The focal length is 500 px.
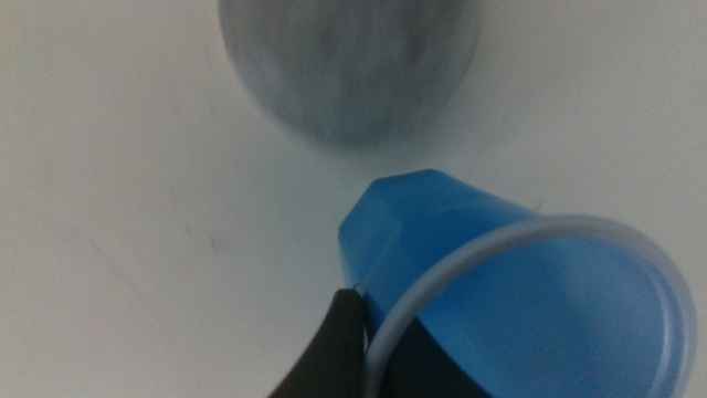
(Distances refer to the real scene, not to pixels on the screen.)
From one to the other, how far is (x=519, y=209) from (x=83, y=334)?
0.620 feet

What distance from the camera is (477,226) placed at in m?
0.20

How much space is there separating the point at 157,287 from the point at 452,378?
0.16 m

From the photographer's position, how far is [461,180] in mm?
209

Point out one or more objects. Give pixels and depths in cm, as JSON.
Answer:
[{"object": "speckled grey cup mat", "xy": [348, 66], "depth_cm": 17.8}]

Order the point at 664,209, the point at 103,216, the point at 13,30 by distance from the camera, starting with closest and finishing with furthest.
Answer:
the point at 13,30 → the point at 103,216 → the point at 664,209

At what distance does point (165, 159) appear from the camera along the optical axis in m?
0.19

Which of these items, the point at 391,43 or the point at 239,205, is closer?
the point at 391,43

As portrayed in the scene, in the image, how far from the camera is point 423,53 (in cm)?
18.2

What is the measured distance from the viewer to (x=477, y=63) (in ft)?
0.64

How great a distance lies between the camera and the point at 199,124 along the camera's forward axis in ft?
0.62

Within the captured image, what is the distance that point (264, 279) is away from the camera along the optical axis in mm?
210

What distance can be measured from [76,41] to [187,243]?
0.08 m

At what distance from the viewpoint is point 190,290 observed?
207 mm

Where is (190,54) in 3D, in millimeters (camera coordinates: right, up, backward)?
(-61, 53, -182)

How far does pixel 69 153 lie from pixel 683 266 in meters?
0.27

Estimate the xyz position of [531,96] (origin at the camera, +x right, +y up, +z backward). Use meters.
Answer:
(0.070, 0.042, -0.203)

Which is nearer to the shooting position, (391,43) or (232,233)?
(391,43)
